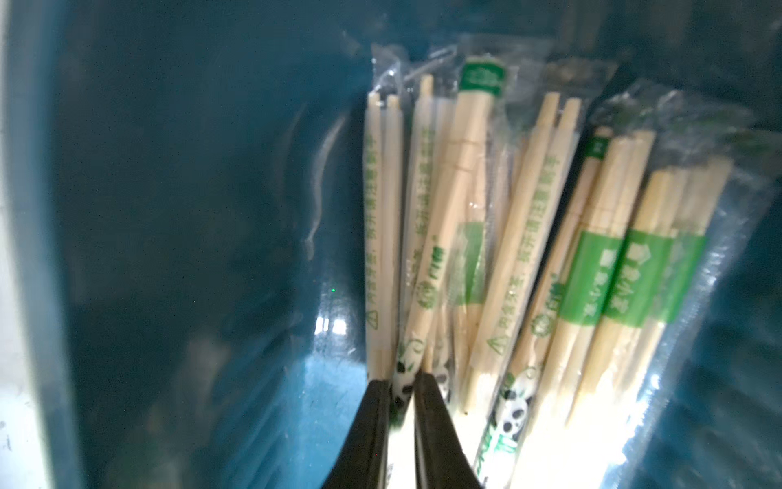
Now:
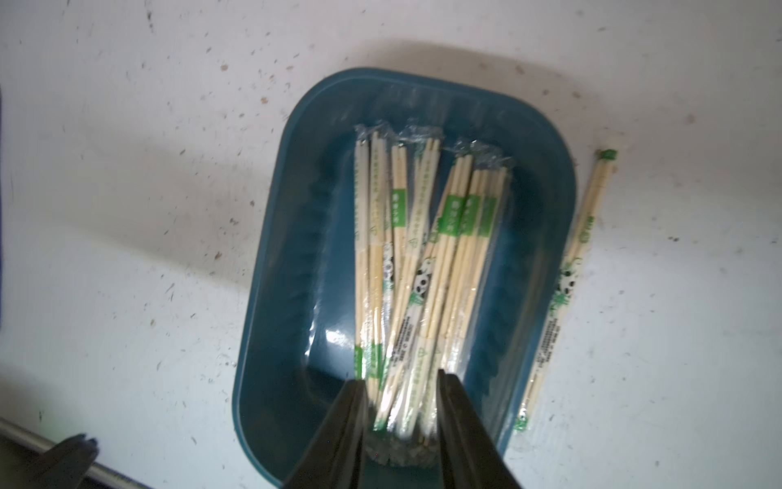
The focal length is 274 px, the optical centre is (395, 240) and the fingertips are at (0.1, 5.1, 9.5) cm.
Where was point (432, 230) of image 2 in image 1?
[541, 310]
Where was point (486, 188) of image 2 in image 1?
[679, 214]
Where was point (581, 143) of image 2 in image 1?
out of view
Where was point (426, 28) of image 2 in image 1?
out of view
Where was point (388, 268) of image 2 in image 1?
[442, 381]
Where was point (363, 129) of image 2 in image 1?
[395, 63]
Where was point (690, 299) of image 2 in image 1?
out of view
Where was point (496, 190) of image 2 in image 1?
[704, 215]
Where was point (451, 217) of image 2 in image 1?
[593, 287]
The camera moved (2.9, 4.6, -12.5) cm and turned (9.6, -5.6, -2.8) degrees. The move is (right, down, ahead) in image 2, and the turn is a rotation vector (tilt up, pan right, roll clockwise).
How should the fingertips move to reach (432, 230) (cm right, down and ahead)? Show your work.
In image 1: (541, 310)
Lens distortion: small
Corrected for the turn = (541, 310) rotated by (-9.6, 5.6, 2.8) degrees = (583, 377)
Parallax in x = 583 − 432 = 151 px
Pixels from centre = 583 − 395 = 188 px
Depth = (focal length × move right − pixels from centre × move ahead) ÷ parallax = (274 × 2.9 − 188 × (-12.5)) ÷ 151 = (794.6 − (-2350)) ÷ 151 = 3144.6 ÷ 151 = 20.8 cm
Right of the camera = (x − centre x) × depth ÷ focal length = (432 − 395) × 20.8 ÷ 274 = 2.8 cm
Down from the camera = (y − centre y) × depth ÷ focal length = (230 − 240) × 20.8 ÷ 274 = -0.8 cm
Offset = (right, down, depth) − fingertips = (2.8, -0.8, 20.8) − (0.1, 5.1, 9.5) = (2.7, -5.9, 11.3) cm
If I closed now, would that point be between the fingertips? no
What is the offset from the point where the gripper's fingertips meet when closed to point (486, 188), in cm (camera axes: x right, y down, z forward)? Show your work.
In image 1: (679, 214)
Lens distortion: small
Corrected for the turn = (679, 214) rotated by (-9.6, 5.6, 2.8) degrees = (742, 276)
Parallax in x = 742 − 486 = 256 px
Pixels from centre = 742 − 395 = 347 px
Depth = (focal length × move right − pixels from centre × move ahead) ÷ parallax = (274 × 2.9 − 347 × (-12.5)) ÷ 256 = (794.6 − (-4337.5)) ÷ 256 = 5132.1 ÷ 256 = 20.0 cm
Right of the camera ≈ 6.6 cm
Down from the camera ≈ -3.6 cm
Offset = (right, down, depth) − fingertips = (6.6, -3.6, 20.0) − (0.1, 5.1, 9.5) = (6.5, -8.7, 10.5) cm
If I closed now, would that point be between the fingertips? no
